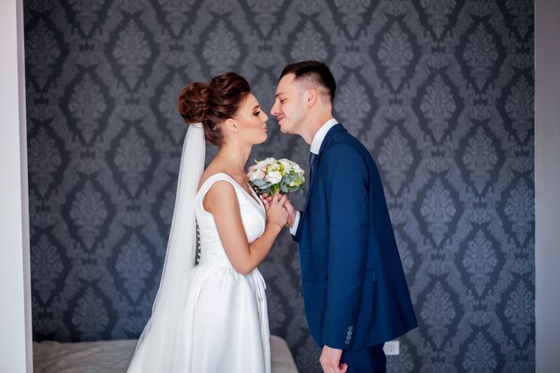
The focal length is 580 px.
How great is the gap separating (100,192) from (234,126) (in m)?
1.75

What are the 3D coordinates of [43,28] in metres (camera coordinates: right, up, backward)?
(-1.74, 1.17, -4.25)

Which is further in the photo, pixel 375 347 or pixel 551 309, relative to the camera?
pixel 551 309

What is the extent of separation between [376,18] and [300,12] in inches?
23.0

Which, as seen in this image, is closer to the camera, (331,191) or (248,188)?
(331,191)

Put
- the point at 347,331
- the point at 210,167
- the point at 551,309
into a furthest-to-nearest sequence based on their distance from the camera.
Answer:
the point at 551,309
the point at 210,167
the point at 347,331

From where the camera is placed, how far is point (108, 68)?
427 cm

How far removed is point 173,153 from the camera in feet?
14.1

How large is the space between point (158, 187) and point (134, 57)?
977mm

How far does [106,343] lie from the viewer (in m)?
3.86

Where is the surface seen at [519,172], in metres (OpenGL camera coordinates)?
(1.87, 0.11, -4.52)

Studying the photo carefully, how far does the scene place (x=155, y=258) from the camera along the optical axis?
4.29 meters

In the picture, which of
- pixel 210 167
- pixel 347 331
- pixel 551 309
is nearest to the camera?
pixel 347 331

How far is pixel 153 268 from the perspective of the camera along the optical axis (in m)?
4.29

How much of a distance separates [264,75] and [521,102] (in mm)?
2021

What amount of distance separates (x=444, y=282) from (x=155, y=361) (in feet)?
8.38

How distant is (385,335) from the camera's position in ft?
7.82

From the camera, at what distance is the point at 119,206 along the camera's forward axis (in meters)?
4.29

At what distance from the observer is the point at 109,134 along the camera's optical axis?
4.28 m

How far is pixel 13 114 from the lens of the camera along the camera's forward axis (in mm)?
2350

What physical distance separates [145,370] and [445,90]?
3.05 metres

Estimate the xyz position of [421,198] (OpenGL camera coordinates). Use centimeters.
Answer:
(109, -9, -445)

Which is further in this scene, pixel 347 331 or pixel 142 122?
pixel 142 122
